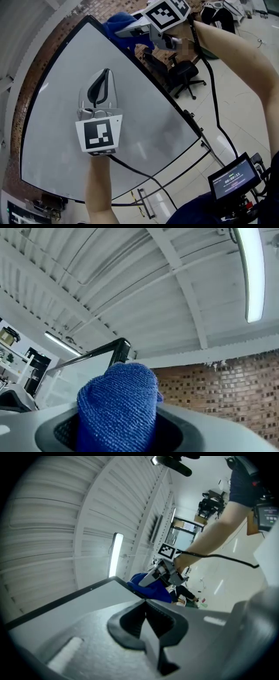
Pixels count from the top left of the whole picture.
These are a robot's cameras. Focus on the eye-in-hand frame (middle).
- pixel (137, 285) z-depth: 112.4 centimeters
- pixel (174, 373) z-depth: 148.4 centimeters
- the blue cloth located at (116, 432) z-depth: 4.9 centimeters
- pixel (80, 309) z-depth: 142.4 centimeters
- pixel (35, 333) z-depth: 193.2 centimeters
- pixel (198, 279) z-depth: 91.3 centimeters
